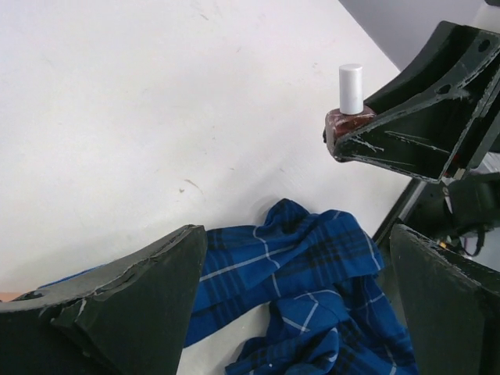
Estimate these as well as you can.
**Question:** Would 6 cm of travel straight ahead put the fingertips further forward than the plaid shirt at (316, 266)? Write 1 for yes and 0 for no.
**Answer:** 0

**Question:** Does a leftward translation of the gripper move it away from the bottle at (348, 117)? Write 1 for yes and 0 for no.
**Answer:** 1

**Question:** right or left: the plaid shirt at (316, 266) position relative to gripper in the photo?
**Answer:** Right

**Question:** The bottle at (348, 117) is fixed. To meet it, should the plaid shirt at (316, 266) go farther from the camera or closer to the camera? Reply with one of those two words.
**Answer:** Closer

